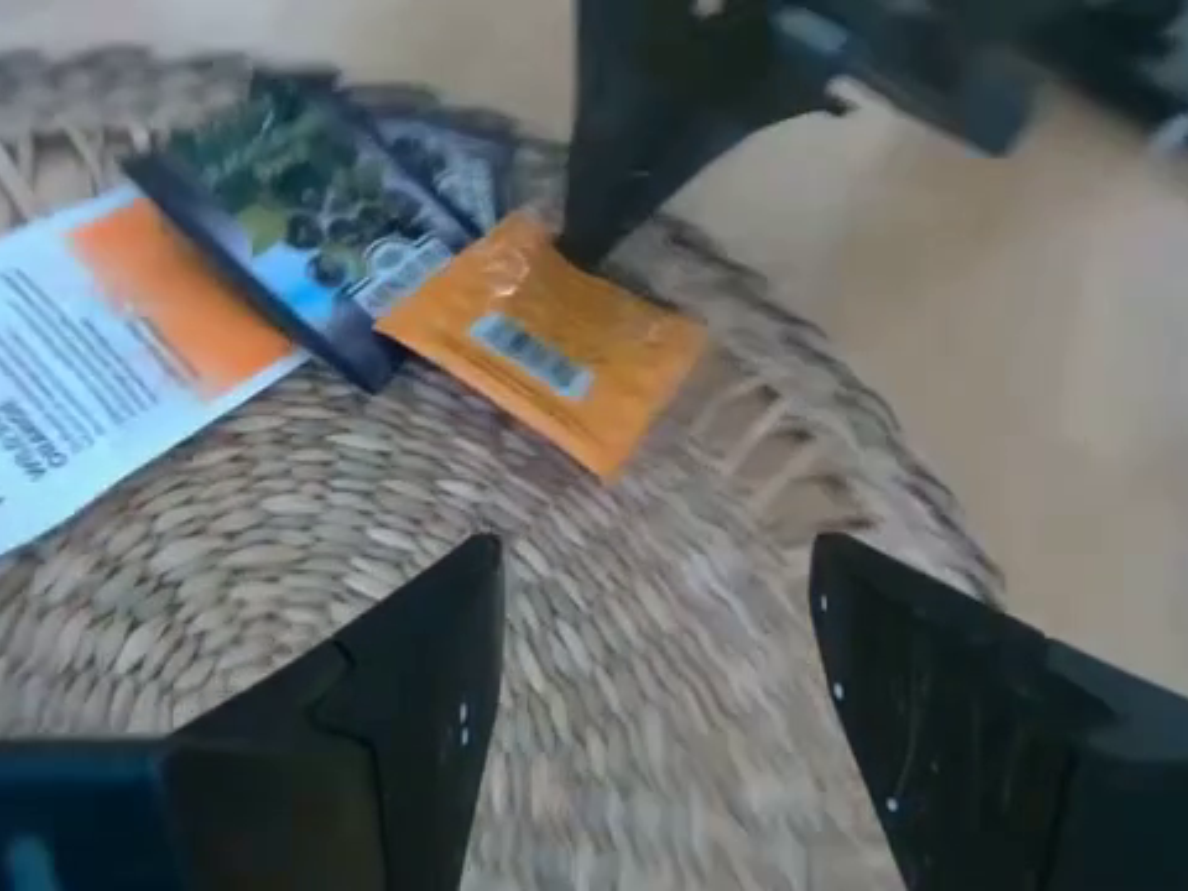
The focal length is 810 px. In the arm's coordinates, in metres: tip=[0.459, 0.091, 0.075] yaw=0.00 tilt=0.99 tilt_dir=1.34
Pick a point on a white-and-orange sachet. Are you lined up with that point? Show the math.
White-and-orange sachet: at (73, 372)
Going straight down, the gripper lands at: (504, 715)
Offset right in the picture: about -0.098 m
Offset up in the picture: about 0.059 m
Picture right, in the arm's axes = (cos(yaw), sin(yaw)) = (cos(0.00), sin(0.00)) = (1.000, 0.000)
Picture up, in the arm's axes = (-sin(yaw), cos(yaw)) = (0.000, 1.000)
Move = offset right * picture right + offset up * picture up = -0.098 * (1.000, 0.000) + 0.059 * (0.000, 1.000) = (-0.098, 0.059) m
New position = tip + move = (0.459, 0.091) + (-0.098, 0.059) = (0.361, 0.150) m
Distance to move = sqrt((-0.098)^2 + 0.059^2) = 0.114 m
Lined up (within 0.02 m)? 0.114 >= 0.02, so no
